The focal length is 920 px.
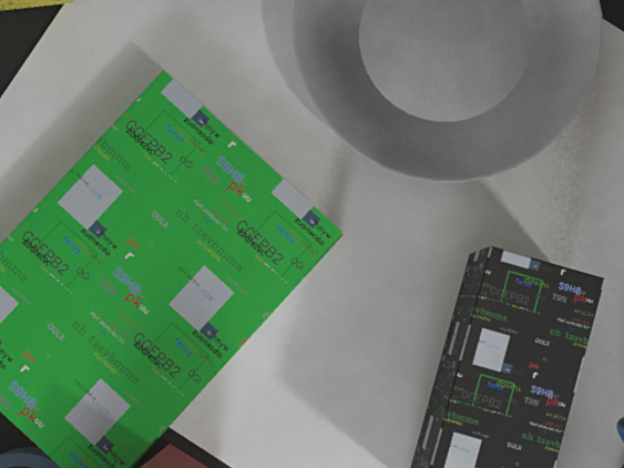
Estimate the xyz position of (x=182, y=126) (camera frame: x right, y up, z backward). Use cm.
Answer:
(-8.3, 6.8, -59.6)

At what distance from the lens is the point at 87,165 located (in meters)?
0.60

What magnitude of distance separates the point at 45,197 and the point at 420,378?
26.8cm

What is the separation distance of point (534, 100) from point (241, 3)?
0.21 metres

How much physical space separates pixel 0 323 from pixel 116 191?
0.361 ft

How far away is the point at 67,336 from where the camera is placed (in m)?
0.59

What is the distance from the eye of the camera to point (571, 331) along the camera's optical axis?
50.8 centimetres

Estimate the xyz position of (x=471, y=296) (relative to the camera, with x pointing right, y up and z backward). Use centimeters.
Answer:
(9.4, -3.7, -53.6)

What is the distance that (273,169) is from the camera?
592 millimetres

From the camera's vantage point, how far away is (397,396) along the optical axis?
605 millimetres

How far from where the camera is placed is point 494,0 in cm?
61.7

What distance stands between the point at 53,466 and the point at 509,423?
0.29 meters

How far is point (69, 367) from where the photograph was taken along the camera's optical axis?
589mm

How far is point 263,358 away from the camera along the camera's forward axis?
611mm
